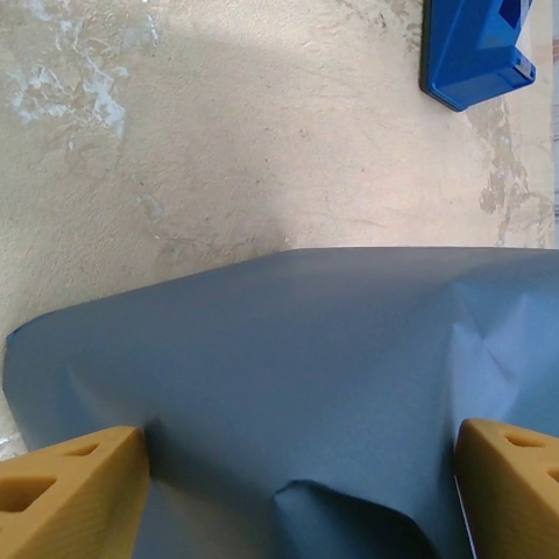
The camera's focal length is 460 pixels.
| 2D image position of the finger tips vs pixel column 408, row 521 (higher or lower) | higher |
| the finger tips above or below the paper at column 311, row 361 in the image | below |
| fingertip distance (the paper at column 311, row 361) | 2 centimetres |
